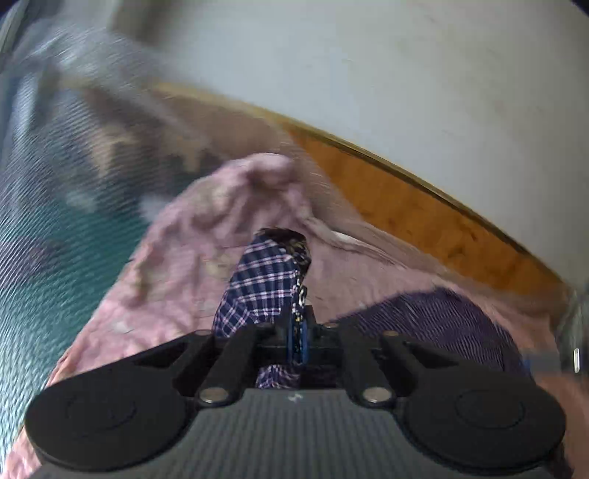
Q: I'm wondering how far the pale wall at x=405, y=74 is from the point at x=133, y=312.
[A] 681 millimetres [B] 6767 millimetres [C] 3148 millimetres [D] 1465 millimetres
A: [A]
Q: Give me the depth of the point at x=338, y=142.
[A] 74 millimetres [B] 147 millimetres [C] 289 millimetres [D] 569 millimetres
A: [D]
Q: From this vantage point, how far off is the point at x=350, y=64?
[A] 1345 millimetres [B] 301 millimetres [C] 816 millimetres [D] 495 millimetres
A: [D]
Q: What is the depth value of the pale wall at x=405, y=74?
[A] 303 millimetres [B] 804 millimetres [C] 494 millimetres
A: [C]
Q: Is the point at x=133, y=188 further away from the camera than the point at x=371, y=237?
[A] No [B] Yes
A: [A]
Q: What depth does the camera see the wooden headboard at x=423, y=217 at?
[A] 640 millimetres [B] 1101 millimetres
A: [A]
